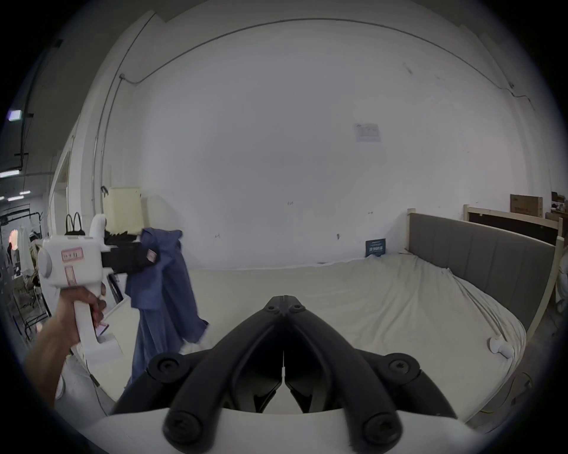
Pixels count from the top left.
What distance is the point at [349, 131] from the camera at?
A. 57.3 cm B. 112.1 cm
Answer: B. 112.1 cm
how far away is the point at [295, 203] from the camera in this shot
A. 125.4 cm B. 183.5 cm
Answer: A. 125.4 cm
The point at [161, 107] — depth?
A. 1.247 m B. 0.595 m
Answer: A. 1.247 m
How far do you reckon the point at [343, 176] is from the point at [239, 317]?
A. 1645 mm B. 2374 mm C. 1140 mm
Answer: C. 1140 mm
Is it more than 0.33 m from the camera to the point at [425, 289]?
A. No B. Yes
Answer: B. Yes
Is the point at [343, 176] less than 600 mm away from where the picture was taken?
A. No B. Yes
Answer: A. No
